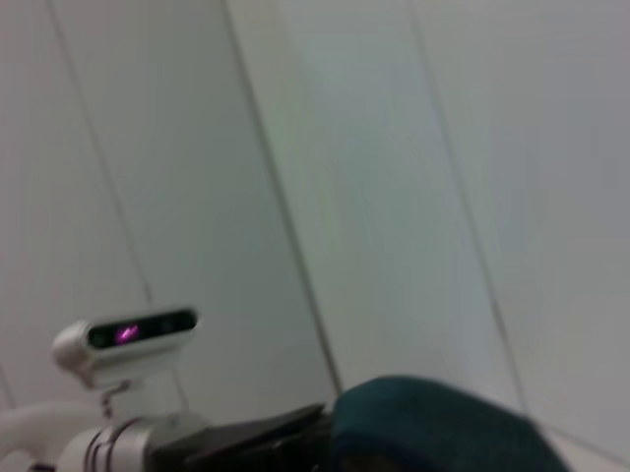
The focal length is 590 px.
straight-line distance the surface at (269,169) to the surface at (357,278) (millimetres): 405
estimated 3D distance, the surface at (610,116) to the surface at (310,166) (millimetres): 674
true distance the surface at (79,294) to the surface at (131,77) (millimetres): 465
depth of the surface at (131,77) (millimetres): 1249
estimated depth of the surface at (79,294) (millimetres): 1244
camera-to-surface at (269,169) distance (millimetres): 1328
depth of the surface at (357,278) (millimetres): 1043
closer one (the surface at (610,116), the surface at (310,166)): surface at (610,116)
